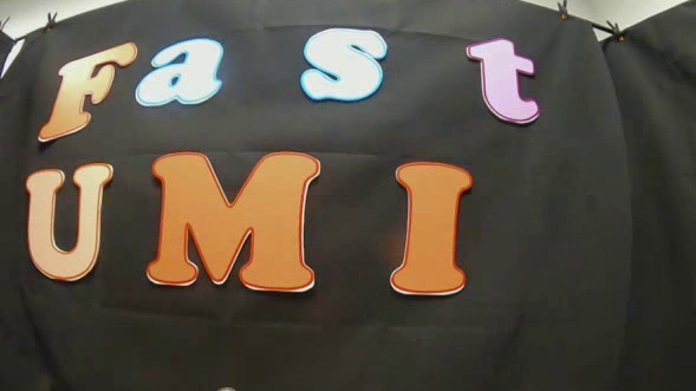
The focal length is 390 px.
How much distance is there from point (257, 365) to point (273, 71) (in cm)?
73.4

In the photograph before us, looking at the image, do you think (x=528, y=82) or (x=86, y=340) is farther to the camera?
(x=528, y=82)

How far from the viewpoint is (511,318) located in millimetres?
734

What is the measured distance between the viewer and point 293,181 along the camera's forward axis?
757 millimetres

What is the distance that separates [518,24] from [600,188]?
22.85 inches

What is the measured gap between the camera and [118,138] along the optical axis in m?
0.78

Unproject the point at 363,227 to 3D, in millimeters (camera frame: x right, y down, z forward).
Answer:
(31, 72, 752)

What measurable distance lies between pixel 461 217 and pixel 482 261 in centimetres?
11.5

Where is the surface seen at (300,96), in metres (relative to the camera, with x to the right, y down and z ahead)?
(-0.104, -0.253, 0.812)

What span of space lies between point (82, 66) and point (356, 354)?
3.787 ft

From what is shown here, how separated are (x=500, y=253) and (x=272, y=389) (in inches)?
23.22

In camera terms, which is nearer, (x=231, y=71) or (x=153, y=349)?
(x=153, y=349)

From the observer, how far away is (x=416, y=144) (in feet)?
2.62

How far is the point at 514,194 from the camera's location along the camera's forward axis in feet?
2.60

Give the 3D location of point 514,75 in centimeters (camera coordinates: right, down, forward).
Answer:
(41.3, -37.2, 86.4)

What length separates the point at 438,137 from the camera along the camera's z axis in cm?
80.6

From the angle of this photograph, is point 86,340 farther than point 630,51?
No

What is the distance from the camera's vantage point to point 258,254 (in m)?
0.73

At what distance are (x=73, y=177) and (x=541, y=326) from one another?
3.908ft

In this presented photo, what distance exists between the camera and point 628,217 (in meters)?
0.81

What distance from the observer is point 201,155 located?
76.4 cm
